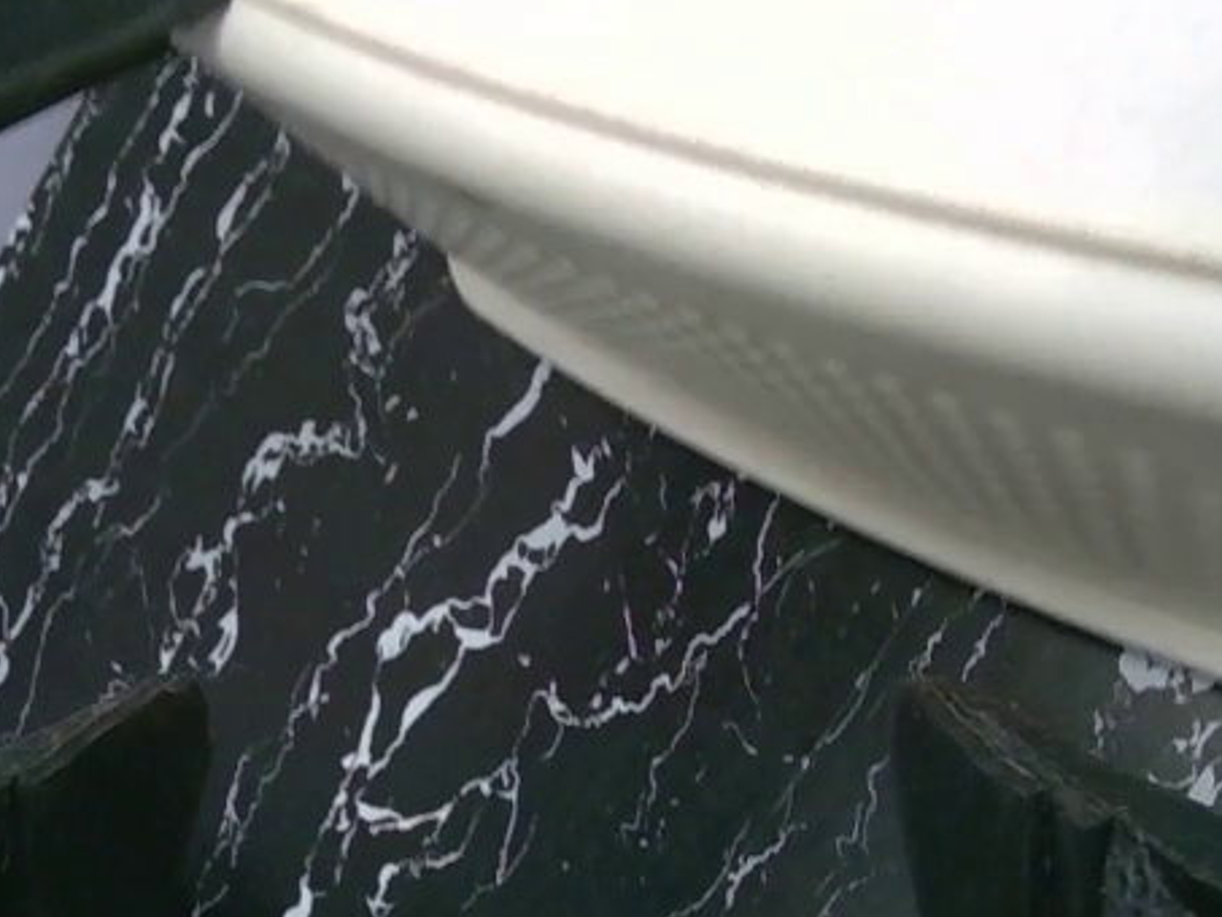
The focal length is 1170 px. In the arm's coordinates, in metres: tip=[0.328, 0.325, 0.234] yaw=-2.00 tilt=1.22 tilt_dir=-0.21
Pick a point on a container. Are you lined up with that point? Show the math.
Container: at (1145, 241)
Where the gripper would land if lowered straight down: (948, 804)
Offset right in the image ≈ 0.076 m
Offset up in the image ≈ 0.050 m
Image right, in the arm's axes = (cos(yaw), sin(yaw)) = (cos(-2.00), sin(-2.00)) = (-0.416, -0.909)
Image up, in the arm's axes = (-sin(yaw), cos(yaw)) = (0.909, -0.416)
Move = offset right × image right + offset up × image up = 0.076 × (-0.416, -0.909) + 0.050 × (0.909, -0.416) = (0.014, -0.090) m
Target = tip + move = (0.328, 0.325) + (0.014, -0.090) = (0.342, 0.235) m
Length of the move = √(0.014² + (-0.090)²) = 0.091 m
Lined up (within 0.02 m)? 0.091 ≥ 0.02, so no
